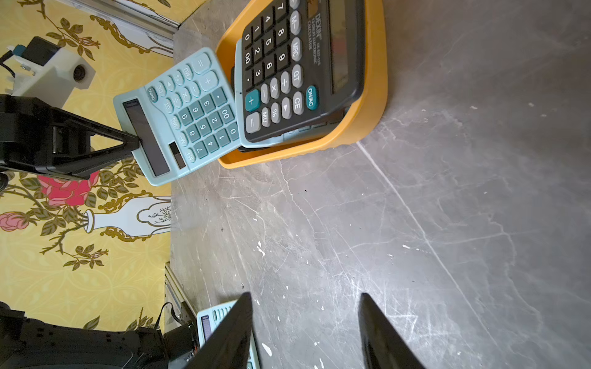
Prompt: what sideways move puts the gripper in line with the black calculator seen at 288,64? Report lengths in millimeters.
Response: 13 mm to the left

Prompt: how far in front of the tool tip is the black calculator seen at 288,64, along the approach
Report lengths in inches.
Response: 5.8 in

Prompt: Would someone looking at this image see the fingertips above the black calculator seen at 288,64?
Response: no

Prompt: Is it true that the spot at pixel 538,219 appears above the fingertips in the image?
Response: yes

